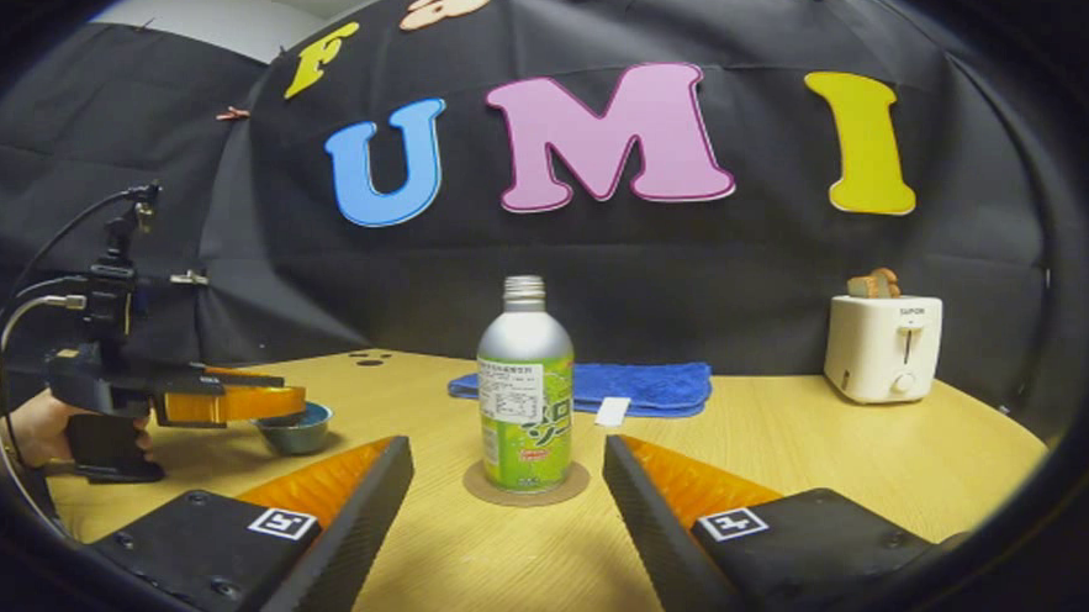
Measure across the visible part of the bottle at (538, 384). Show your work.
True size ≈ 6.4 cm
Edge pixels: (477, 384), (572, 384)
Size in pixels = 572 - 477 = 95 px
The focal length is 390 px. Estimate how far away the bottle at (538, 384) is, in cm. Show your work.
Distance from the camera = focal length * true size / size in pixels = 390 * 6.4 / 95 = 26.3 cm
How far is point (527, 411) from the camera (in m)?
0.248
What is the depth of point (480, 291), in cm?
68.7
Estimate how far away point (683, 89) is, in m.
0.491
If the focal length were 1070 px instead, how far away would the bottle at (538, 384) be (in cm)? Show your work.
Distance from the camera = focal length * true size / size in pixels = 1070 * 6.4 / 95 = 72.1 cm
